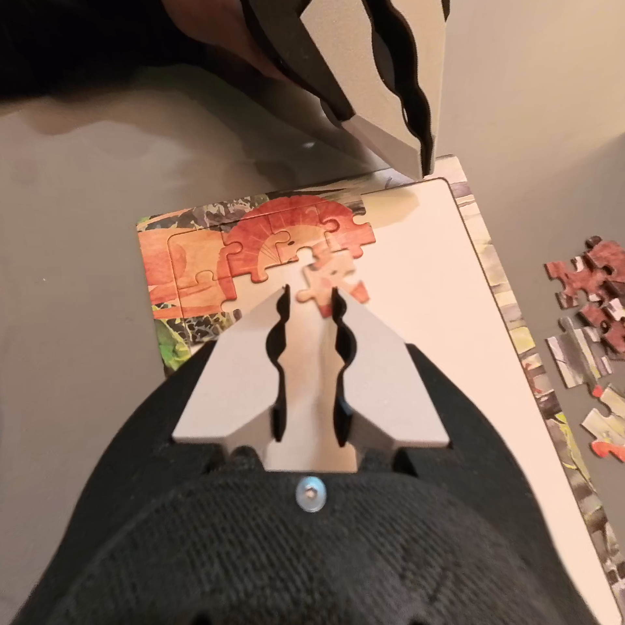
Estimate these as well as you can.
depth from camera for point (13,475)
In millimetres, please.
Approximately 132 millimetres.
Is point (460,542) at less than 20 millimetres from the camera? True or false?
False.
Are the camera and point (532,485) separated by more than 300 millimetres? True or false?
False.
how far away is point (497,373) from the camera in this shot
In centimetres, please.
Approximately 15.9 centimetres.
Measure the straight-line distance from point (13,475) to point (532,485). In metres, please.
Approximately 0.276 metres.
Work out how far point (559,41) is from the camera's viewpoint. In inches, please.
Approximately 8.3 inches.
